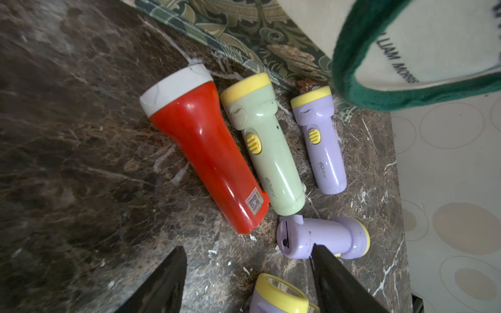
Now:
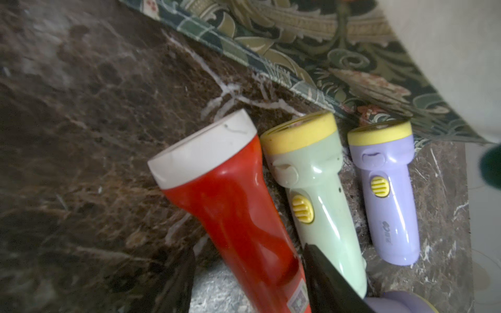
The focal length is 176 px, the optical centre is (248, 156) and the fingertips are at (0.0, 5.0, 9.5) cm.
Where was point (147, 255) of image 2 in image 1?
[140, 177]
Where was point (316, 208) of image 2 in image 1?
[262, 140]
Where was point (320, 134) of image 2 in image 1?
[257, 85]
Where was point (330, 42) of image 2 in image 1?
[257, 22]
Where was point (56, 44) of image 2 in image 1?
[58, 21]
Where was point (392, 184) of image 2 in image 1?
[321, 133]
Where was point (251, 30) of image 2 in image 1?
[207, 18]
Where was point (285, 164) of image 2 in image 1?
[237, 109]
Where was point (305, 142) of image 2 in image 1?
[248, 90]
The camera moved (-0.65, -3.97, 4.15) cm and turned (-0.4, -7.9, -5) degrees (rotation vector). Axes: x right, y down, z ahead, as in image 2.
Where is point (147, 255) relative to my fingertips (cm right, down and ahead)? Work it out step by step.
In image 1: (140, 177)
Lens distortion: small
Corrected for the turn = (140, 177) rotated by (0.4, 7.9, 5) degrees = (170, 167)
Parallax in y = 167 - 255 = -88 px
Pixels from centre = 167 - 156 = 11 px
Depth = (focal length * move down - pixels from centre * move ahead) / parallax = (176 * (-3.97) - 11 * 4.15) / (-88) = (-698.72 - 45.65) / (-88) = -744.37 / (-88) = 8.5 cm
Right of the camera ~ -4.9 cm
Down from the camera ~ 4.5 cm
Offset = (right, down, depth) - fingertips = (-4.9, 4.5, 8.5) - (0.0, 5.0, 9.5) = (-4.9, -0.5, -1.0) cm
If I closed now, would that point be between the fingertips? maybe
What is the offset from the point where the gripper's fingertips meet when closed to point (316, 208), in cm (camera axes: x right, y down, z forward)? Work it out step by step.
In image 1: (262, 140)
Lens distortion: small
Corrected for the turn = (262, 140) rotated by (0.4, 7.9, 5) degrees = (288, 141)
Parallax in y = 141 - 208 = -67 px
Pixels from centre = 141 - 156 = -15 px
Depth = (focal length * move down - pixels from centre * move ahead) / parallax = (176 * (-3.97) - (-15) * 4.15) / (-67) = (-698.72 - (-62.25)) / (-67) = -636.47 / (-67) = 9.5 cm
Right of the camera ~ 3.7 cm
Down from the camera ~ 2.6 cm
Offset = (right, down, depth) - fingertips = (3.7, 2.6, 9.5) - (0.0, 5.0, 9.5) = (3.7, -2.4, 0.0) cm
If I closed now, would that point be between the fingertips? no
